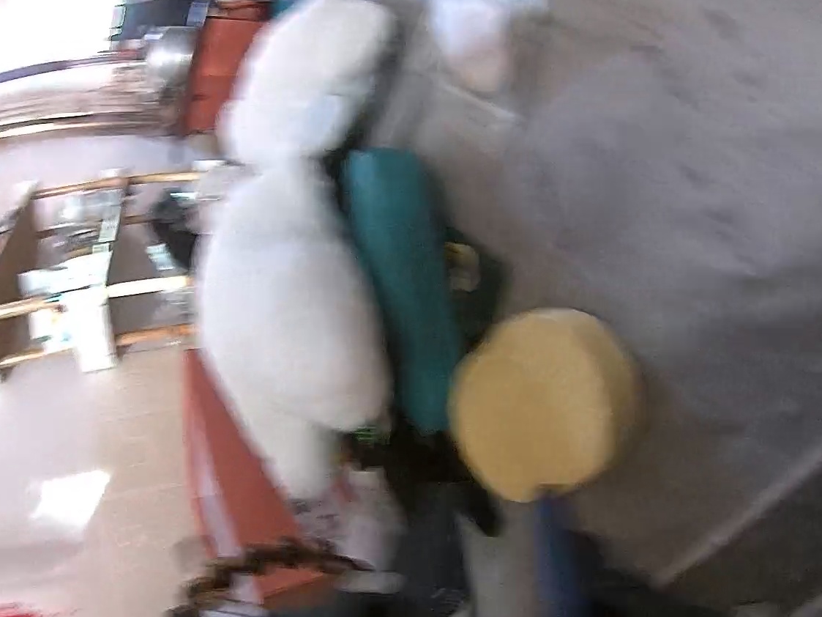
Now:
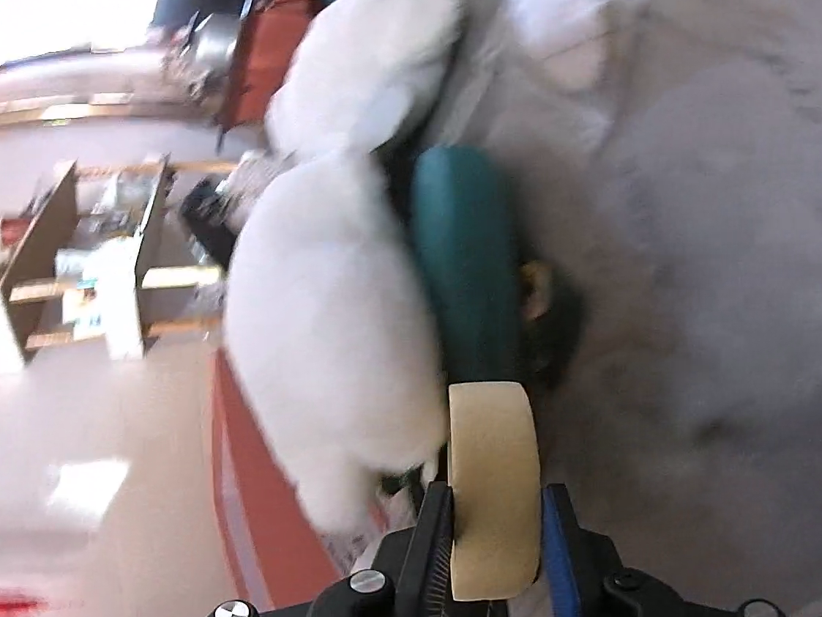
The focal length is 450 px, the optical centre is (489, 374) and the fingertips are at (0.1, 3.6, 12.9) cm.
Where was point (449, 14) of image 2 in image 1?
[380, 28]
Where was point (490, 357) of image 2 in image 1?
[425, 325]
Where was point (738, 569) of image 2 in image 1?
[656, 497]
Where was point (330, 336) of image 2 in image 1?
[288, 322]
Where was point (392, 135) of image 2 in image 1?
[334, 141]
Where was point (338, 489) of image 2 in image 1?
[302, 458]
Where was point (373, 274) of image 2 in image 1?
[323, 264]
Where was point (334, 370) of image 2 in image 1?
[294, 351]
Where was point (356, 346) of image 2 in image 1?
[311, 328]
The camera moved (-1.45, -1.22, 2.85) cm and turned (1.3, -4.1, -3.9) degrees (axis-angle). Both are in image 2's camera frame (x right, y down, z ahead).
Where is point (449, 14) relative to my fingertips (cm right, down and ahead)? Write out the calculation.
In image 1: (380, 28)
Lens distortion: too large to triangulate
Depth ≈ 19.8 cm
Right of the camera ≈ -2.3 cm
Down from the camera ≈ -20.8 cm
Offset = (right, down, depth) - fingertips = (-2.3, -20.8, 19.8) - (0.1, 3.6, 12.9) = (-2.4, -24.4, 6.9) cm
Between the fingers? no
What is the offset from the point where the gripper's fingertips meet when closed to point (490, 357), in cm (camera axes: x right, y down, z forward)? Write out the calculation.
In image 1: (425, 325)
Lens distortion: small
Without the rotation = (425, 325) rotated by (-1.3, 4.1, 3.9) degrees = (461, 333)
Shift in x = 461 - 490 = -29 px
Pixels from centre = 461 - 489 = -28 px
Depth = (focal length * move right - pixels from centre * move ahead) / shift = (450 * (-1.45) - (-28) * 2.85) / (-29) = (-652.5 - (-79.8)) / (-29) = -572.7 / (-29) = 19.7 cm
Right of the camera = (x - centre x) * depth / focal length = (490 - 489) * 19.7 / 450 = 0.0 cm
Down from the camera = (y - centre y) * depth / focal length = (357 - 374) * 19.7 / 450 = -0.7 cm
Offset = (right, down, depth) - fingertips = (0.0, -0.7, 19.7) - (0.1, 3.6, 12.9) = (-0.1, -4.3, 6.8) cm
Between the fingers? no
